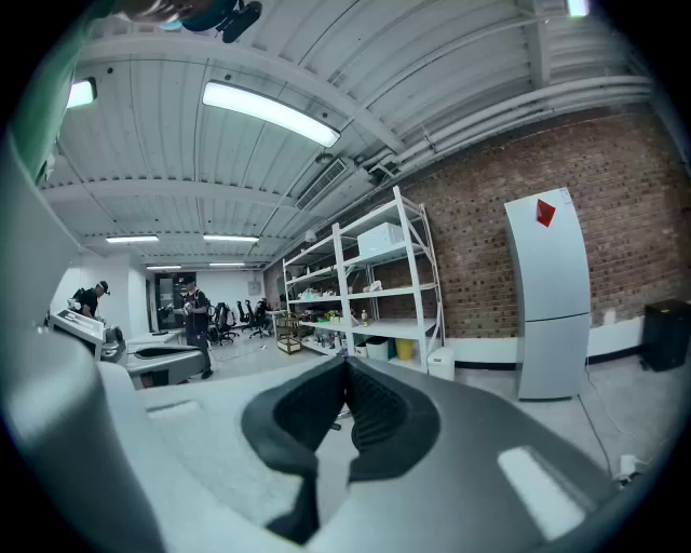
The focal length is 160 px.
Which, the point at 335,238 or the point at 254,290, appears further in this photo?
the point at 254,290

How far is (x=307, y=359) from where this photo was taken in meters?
2.539

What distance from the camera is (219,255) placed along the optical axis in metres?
4.738

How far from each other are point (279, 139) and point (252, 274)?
17.613 ft

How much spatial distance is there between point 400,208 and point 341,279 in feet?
3.547

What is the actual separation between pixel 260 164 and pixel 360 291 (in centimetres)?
240.1

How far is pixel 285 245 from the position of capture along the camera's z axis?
15.961 feet

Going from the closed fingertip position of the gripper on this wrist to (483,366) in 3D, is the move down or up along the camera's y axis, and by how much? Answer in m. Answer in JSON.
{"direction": "down", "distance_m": 0.919}

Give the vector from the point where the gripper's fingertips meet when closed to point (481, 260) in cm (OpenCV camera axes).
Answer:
(141.3, -21.7, 130.1)

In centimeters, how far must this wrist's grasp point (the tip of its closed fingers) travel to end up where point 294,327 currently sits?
357.9

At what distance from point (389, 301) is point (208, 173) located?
3170 mm

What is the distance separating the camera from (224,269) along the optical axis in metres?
5.313

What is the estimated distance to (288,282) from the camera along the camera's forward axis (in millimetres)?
3339

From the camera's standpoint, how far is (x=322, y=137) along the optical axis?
1.231m

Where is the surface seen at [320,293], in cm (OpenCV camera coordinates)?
(-46.3, 29.9, 287.9)

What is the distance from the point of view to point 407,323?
1794 millimetres

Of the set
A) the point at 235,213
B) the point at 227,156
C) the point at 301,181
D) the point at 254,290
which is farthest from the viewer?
the point at 254,290

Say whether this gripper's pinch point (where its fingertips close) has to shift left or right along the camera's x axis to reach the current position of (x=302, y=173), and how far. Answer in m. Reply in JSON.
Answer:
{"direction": "left", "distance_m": 0.617}

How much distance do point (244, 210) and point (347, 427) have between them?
365.0 cm

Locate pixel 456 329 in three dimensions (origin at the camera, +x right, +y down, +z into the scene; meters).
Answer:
(1.259, 0.611, 1.606)

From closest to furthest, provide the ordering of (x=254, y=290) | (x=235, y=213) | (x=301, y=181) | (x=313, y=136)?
(x=313, y=136) → (x=301, y=181) → (x=235, y=213) → (x=254, y=290)

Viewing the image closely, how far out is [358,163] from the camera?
6.493ft

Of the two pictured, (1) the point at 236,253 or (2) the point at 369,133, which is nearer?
(2) the point at 369,133

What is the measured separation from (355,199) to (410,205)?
1.163 m

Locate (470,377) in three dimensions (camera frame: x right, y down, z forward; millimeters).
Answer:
(1268, 1031, 1263)

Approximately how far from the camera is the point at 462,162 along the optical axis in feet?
4.624

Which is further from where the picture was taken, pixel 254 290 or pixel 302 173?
pixel 254 290
